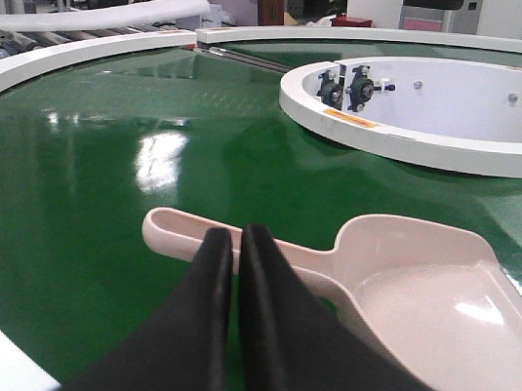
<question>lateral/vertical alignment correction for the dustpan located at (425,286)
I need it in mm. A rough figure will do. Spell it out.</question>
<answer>Right: one hundred fifty-three millimetres and down: one hundred seventy-nine millimetres.</answer>
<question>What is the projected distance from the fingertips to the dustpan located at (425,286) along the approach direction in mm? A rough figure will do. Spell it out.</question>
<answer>Two hundred nine millimetres.</answer>
